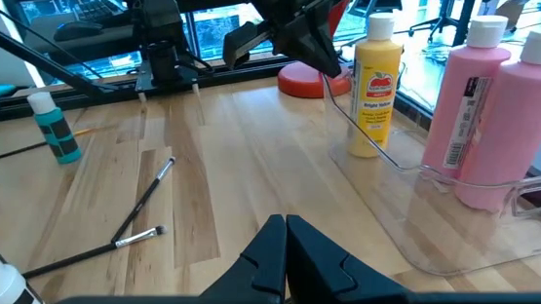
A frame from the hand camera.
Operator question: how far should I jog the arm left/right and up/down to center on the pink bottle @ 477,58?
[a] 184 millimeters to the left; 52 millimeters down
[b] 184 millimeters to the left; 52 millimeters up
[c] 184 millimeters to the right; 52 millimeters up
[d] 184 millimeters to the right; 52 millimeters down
[c] 184 millimeters to the right; 52 millimeters up

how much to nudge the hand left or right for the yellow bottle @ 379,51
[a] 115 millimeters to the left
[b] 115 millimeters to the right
[b] 115 millimeters to the right

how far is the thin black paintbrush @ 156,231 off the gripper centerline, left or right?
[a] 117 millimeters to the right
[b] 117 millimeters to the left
[b] 117 millimeters to the left

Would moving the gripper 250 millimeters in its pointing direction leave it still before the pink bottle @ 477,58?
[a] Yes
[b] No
[b] No

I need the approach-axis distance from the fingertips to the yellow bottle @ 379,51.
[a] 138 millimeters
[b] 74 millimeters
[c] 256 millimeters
[c] 256 millimeters

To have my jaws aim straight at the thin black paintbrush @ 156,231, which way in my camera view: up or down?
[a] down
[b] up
[a] down

